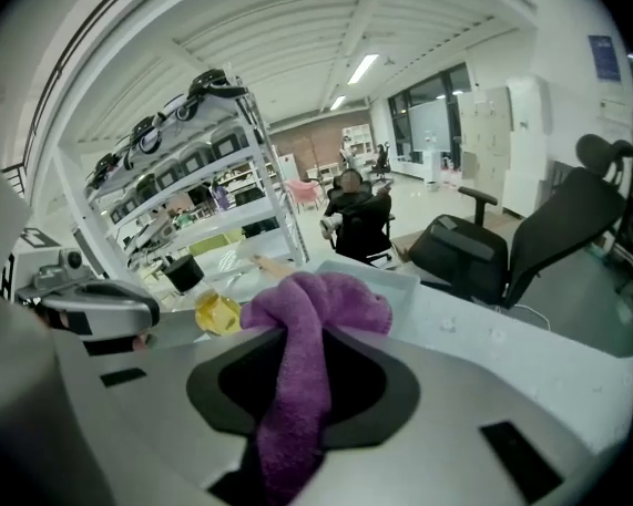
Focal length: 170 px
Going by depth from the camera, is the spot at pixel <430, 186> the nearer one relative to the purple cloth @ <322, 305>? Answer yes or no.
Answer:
No
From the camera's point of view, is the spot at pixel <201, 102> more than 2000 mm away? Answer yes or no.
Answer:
No
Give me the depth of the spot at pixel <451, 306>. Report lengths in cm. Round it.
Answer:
~22 cm
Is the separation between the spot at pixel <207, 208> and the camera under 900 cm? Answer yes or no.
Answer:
Yes
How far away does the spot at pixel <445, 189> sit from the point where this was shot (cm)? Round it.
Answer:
~286 cm
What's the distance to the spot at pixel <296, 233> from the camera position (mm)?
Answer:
~1708 mm
